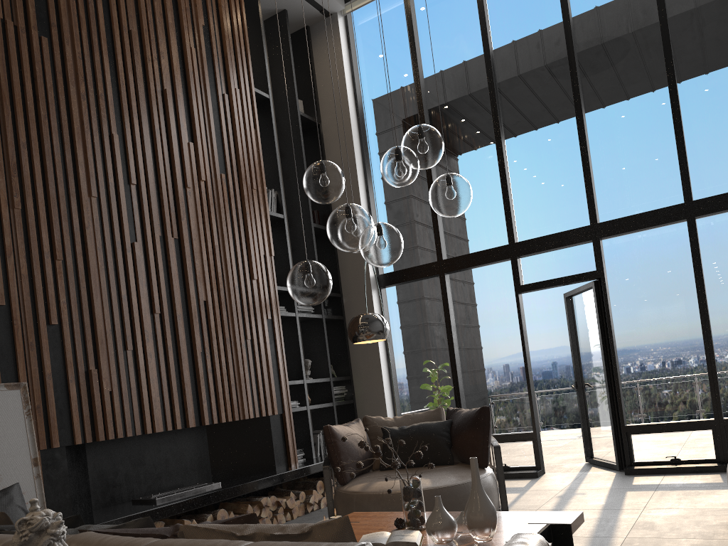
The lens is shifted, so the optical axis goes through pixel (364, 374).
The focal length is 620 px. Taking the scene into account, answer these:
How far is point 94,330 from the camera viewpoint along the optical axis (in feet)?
14.9

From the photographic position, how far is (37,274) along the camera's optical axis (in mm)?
4194

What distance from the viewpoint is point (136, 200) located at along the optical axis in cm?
499

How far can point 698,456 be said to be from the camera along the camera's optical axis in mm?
5951

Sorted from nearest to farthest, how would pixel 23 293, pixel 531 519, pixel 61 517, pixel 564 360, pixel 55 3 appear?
pixel 61 517 < pixel 531 519 < pixel 23 293 < pixel 55 3 < pixel 564 360

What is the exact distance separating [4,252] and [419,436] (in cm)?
341

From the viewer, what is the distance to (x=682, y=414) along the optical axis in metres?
6.03

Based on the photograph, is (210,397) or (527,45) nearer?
(210,397)

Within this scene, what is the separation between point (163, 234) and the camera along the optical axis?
17.1 ft

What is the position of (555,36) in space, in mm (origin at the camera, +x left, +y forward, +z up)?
(-2002, 6502, 3529)

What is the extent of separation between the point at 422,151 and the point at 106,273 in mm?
2762

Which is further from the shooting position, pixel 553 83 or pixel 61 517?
pixel 553 83

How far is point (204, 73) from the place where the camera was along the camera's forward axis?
19.1ft

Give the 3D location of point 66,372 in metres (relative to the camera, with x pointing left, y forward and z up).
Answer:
(2.06, 4.32, 0.01)

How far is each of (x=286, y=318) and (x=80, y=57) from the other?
3099 mm

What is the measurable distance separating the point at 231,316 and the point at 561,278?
3.39 metres

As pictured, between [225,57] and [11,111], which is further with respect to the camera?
[225,57]

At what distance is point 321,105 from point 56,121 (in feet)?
13.1

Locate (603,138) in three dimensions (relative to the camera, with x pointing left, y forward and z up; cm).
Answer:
(-242, 630, 239)

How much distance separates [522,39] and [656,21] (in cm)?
133

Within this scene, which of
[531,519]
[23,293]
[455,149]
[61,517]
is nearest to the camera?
[61,517]

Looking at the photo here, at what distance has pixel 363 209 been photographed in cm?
304

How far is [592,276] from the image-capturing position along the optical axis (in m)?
6.31
